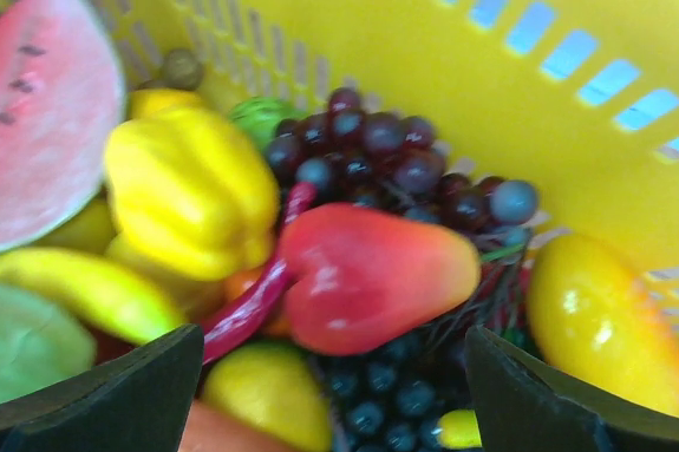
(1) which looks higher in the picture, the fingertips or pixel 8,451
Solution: The fingertips.
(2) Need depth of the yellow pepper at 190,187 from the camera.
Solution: 194 mm.
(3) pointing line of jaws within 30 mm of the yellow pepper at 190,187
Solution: No.
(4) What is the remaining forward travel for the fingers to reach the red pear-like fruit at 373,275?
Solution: 33 mm.
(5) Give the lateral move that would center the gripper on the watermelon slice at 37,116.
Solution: 147 mm left.
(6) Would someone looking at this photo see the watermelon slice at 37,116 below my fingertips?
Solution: No.
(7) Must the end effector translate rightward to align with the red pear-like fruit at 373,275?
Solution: Yes.
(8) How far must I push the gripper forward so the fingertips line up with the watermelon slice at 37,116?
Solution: 122 mm.
